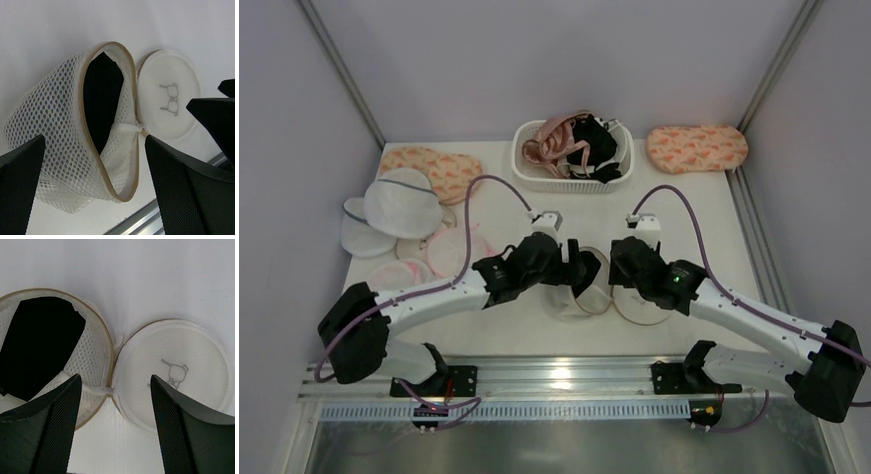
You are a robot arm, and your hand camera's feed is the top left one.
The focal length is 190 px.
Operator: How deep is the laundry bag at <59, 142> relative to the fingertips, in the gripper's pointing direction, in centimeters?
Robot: 1.1 centimeters
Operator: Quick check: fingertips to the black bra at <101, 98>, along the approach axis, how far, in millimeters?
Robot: 74 millimeters
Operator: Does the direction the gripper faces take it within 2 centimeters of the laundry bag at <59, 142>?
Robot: No
